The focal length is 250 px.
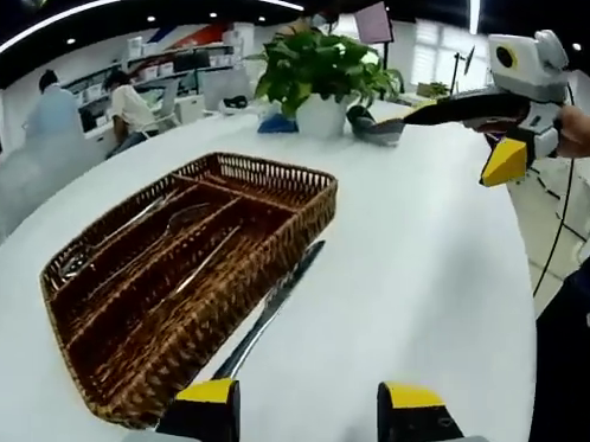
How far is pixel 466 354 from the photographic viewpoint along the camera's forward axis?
0.523 ft

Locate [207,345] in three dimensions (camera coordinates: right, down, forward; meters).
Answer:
(-0.070, 0.094, 0.169)

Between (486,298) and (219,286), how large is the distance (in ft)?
0.894

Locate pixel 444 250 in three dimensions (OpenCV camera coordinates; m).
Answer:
(0.189, 0.032, 0.275)

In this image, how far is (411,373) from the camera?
0.155 meters

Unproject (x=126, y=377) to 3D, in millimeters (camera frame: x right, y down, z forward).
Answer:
(-149, 124, 146)

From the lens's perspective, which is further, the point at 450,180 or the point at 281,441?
the point at 450,180

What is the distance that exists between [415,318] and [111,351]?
28.8 centimetres

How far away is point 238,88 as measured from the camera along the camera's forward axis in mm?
1976

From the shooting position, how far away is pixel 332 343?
0.185 metres

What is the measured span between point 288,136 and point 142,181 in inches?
15.33

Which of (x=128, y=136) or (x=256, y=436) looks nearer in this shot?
(x=256, y=436)

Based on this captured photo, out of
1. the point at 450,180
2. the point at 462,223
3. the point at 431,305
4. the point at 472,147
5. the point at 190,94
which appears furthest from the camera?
the point at 190,94

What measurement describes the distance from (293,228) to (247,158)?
0.646 ft

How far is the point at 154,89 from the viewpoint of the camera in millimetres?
3478

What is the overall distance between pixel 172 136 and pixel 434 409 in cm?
97.6

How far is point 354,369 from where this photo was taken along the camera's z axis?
164 mm

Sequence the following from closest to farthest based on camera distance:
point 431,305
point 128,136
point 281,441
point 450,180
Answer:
point 281,441 < point 431,305 < point 450,180 < point 128,136

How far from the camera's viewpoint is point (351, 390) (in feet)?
0.491

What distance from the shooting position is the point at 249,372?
0.540 feet

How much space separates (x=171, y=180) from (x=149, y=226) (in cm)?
11.4

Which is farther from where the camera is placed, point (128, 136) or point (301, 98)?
point (128, 136)

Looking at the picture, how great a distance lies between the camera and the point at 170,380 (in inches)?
5.35
